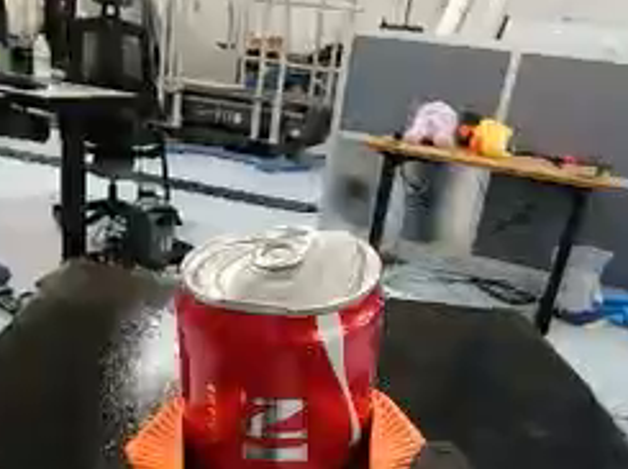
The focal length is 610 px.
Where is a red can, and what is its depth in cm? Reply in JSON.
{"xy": [278, 306], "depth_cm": 15.8}
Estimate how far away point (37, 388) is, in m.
0.409
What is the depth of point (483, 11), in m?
3.534
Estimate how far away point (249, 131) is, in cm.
573.0
